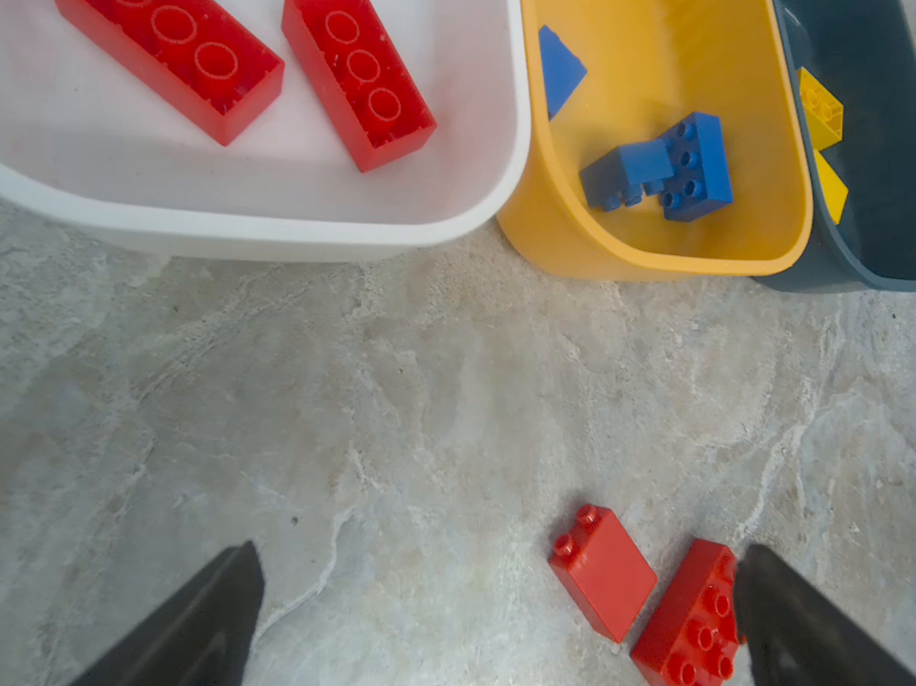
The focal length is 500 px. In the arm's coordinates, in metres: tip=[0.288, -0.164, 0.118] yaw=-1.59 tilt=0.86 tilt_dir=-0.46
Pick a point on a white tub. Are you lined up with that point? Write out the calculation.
White tub: at (178, 235)
Spot straight below the gripper: (360, 513)
Offset right in the picture ≈ -0.063 m
Offset up in the picture ≈ 0.068 m
Picture right, in the arm's axes = (cos(yaw), sin(yaw)) = (cos(-1.59), sin(-1.59)) = (-0.019, -1.000)
Picture up, in the arm's axes = (-sin(yaw), cos(yaw)) = (1.000, -0.019)
Move = offset right × picture right + offset up × picture up = -0.063 × (-0.019, -1.000) + 0.068 × (1.000, -0.019) = (0.069, 0.062) m
New position = tip + move = (0.288, -0.164) + (0.069, 0.062) = (0.357, -0.102) m
Length of the move = √(0.069² + 0.062²) = 0.093 m
Lined up (within 0.02 m)? 0.093 ≥ 0.02, so no
